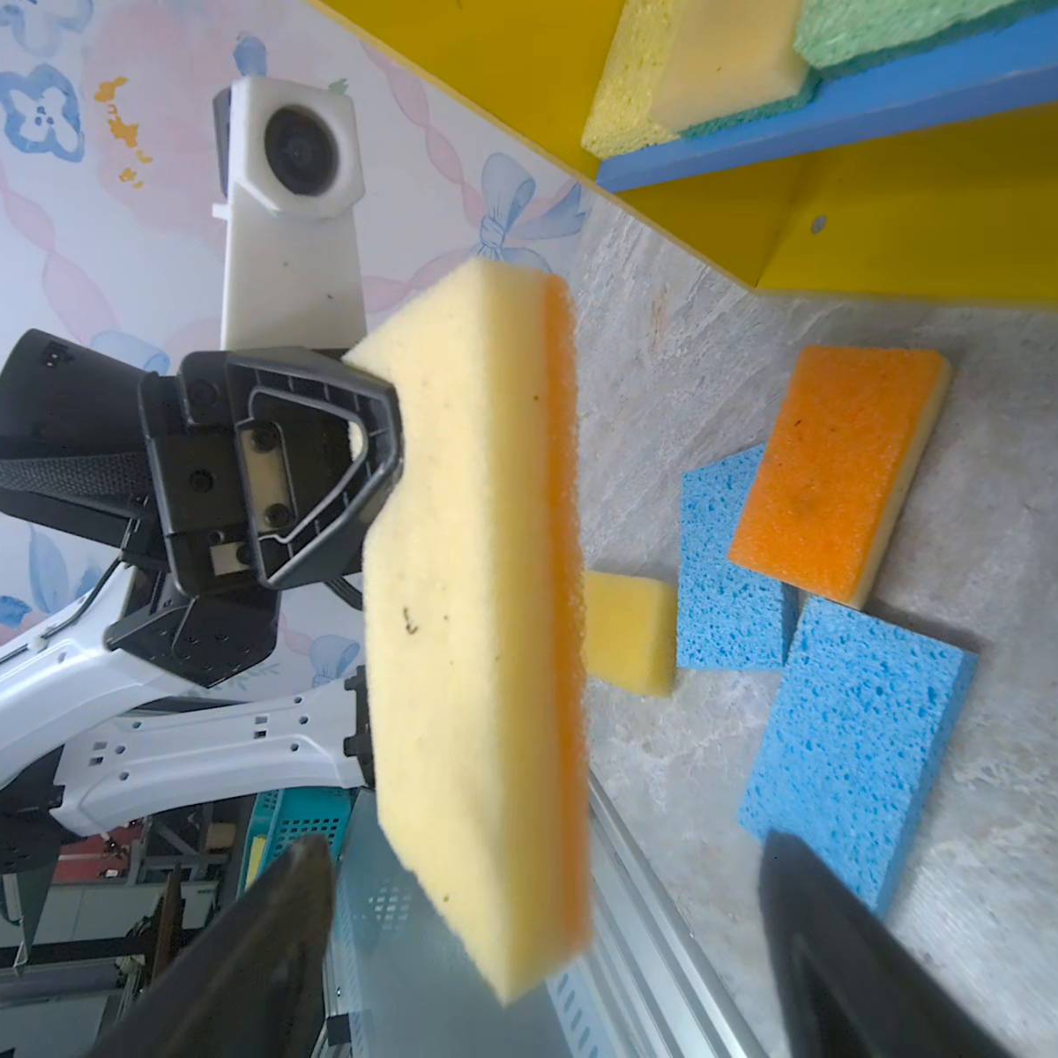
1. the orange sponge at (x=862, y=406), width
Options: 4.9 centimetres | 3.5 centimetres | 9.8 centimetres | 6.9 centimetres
6.9 centimetres
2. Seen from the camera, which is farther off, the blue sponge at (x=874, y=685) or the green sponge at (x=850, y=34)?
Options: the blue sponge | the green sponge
the blue sponge
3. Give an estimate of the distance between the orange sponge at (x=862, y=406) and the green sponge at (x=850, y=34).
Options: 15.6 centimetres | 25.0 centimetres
15.6 centimetres
